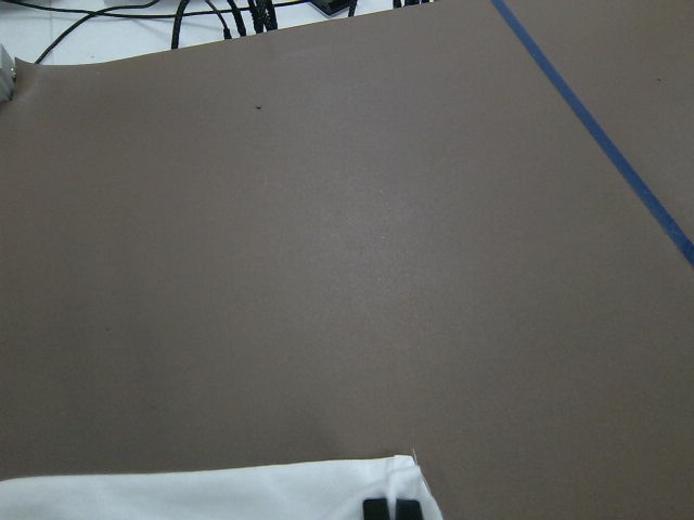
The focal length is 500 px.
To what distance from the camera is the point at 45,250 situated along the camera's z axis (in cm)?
28.1

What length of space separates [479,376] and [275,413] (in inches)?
4.01

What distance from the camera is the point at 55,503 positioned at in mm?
216

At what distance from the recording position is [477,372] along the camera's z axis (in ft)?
0.825

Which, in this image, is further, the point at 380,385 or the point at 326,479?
the point at 380,385

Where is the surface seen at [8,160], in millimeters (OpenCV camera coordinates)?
(-215, -62, 315)

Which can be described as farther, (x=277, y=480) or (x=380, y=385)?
(x=380, y=385)

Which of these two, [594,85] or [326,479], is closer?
[326,479]

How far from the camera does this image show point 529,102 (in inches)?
13.91

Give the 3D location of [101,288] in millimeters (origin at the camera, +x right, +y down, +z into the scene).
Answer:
(-133, 16, 271)

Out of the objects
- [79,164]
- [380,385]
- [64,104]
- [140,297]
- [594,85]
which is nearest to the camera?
[380,385]

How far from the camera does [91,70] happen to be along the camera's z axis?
360mm

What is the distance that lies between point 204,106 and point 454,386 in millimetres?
245

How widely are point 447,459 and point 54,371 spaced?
0.195 metres

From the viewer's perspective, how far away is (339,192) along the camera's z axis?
30.9cm

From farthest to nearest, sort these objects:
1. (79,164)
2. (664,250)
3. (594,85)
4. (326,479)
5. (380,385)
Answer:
1. (594,85)
2. (79,164)
3. (664,250)
4. (380,385)
5. (326,479)

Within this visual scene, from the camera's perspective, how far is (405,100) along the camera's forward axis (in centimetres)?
35.2

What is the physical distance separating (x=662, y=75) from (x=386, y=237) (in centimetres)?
25.8

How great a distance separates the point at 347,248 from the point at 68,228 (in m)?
0.162

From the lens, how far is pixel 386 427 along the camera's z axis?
237mm

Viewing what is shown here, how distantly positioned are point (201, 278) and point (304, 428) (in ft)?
0.326

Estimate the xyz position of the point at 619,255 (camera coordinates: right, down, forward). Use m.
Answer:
(0.157, -0.002, 0.289)

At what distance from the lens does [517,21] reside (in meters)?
0.402
